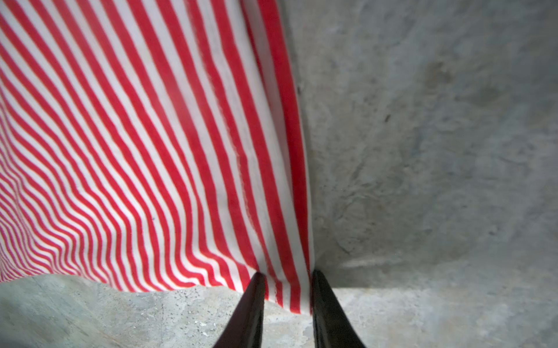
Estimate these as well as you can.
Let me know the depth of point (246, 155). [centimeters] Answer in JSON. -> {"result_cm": 7.1}
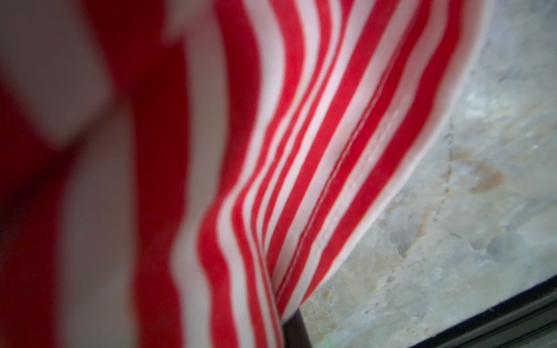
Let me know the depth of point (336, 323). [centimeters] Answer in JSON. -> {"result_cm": 11.8}
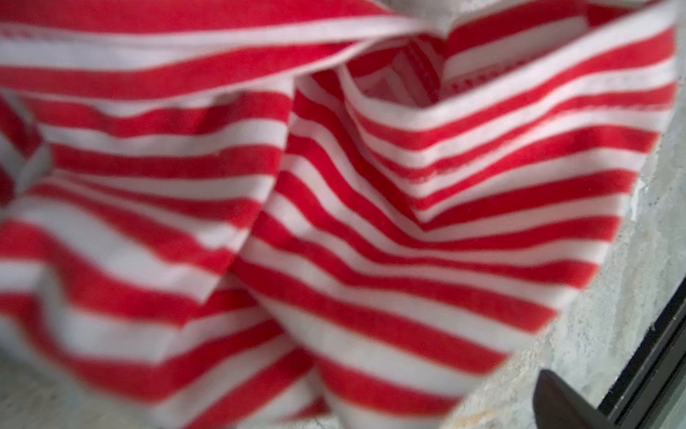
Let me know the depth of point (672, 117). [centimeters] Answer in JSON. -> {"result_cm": 15.7}
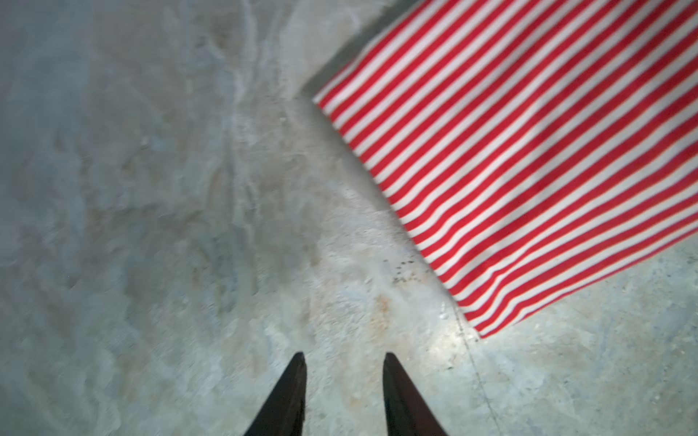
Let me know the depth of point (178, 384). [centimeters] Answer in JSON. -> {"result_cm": 21.0}
